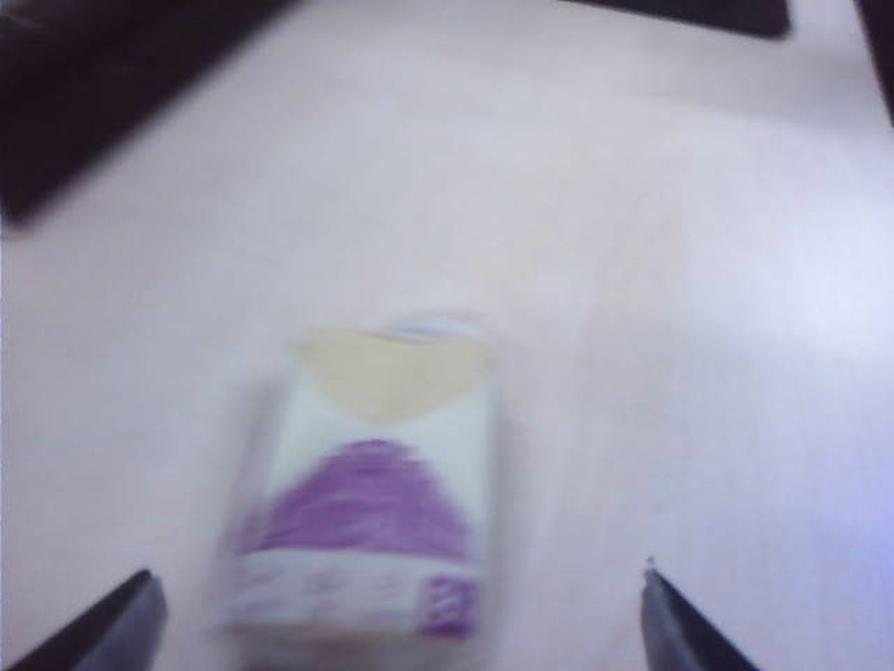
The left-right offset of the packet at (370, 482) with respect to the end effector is 0.01 metres to the left.
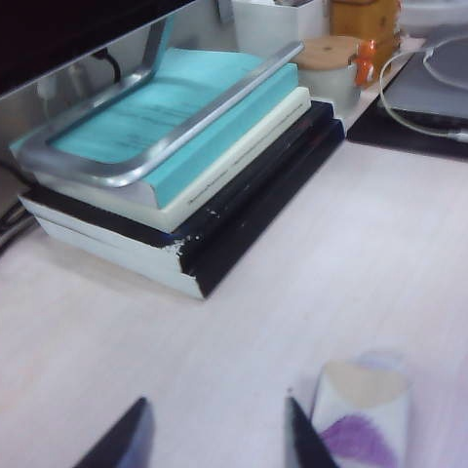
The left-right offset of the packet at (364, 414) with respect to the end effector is 0.07 metres to the right.
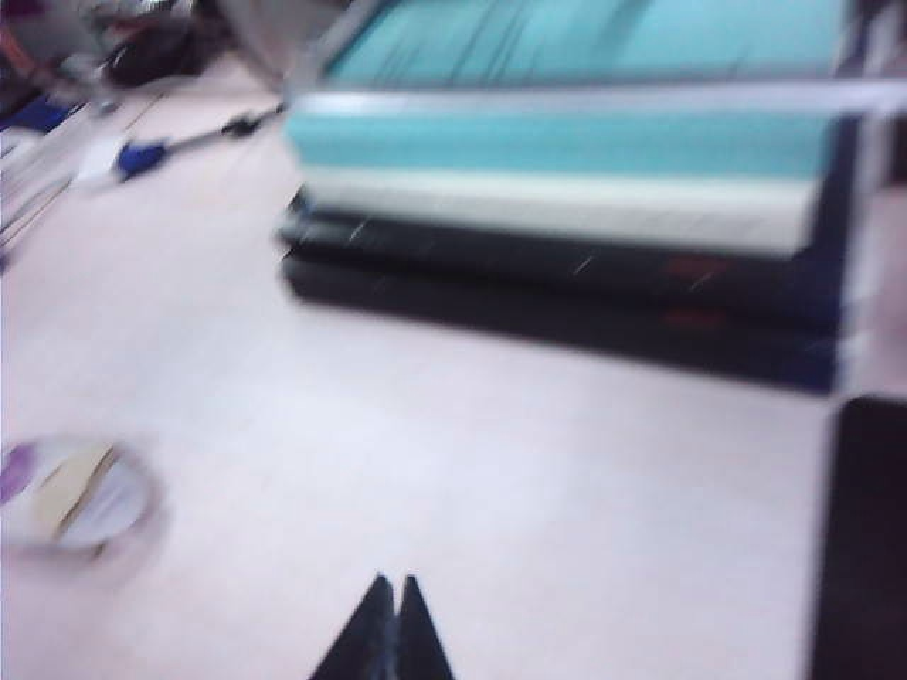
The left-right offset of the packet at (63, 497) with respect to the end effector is 0.18 metres to the left.
